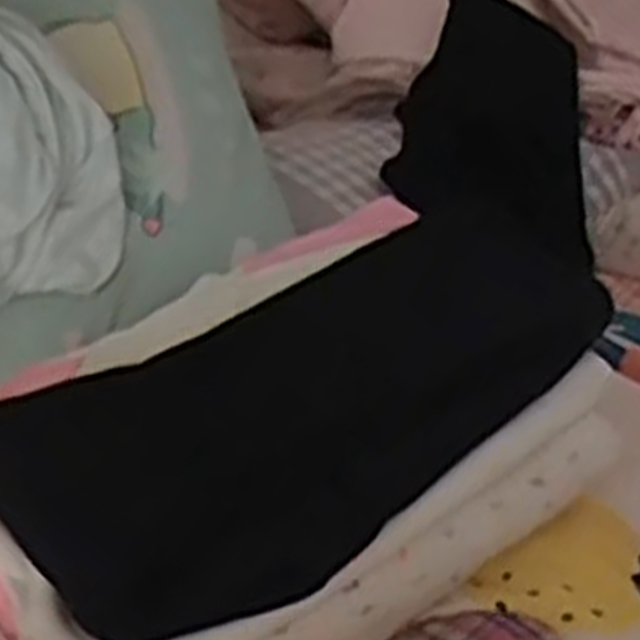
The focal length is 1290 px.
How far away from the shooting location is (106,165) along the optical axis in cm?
77.4

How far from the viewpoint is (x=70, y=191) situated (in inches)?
30.04

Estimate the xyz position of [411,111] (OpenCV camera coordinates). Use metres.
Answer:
(0.067, -0.153, 0.975)

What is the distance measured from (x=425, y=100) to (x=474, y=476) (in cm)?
40.8

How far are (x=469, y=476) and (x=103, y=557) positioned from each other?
18.8cm

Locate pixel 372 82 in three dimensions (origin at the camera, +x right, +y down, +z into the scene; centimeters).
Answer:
(4.0, -18.1, 100.9)

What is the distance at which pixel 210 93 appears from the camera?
2.707ft

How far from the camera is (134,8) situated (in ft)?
2.742

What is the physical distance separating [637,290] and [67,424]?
537 millimetres

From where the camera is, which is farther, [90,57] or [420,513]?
[90,57]

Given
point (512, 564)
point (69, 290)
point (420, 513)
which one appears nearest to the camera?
point (420, 513)

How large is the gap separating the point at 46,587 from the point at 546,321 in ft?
0.946

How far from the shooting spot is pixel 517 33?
38.89 inches

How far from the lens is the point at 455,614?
663 millimetres

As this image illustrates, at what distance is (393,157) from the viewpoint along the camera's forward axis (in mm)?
937

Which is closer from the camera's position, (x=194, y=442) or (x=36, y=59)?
(x=194, y=442)

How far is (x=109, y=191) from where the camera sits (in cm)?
77.4

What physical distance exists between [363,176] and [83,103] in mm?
232

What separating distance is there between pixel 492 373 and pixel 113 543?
0.212 m

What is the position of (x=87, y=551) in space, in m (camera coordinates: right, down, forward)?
(-0.101, 0.100, 0.550)

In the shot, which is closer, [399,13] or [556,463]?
[556,463]

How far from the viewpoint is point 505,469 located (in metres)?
0.645

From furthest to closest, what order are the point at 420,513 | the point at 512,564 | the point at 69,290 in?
the point at 69,290 → the point at 512,564 → the point at 420,513
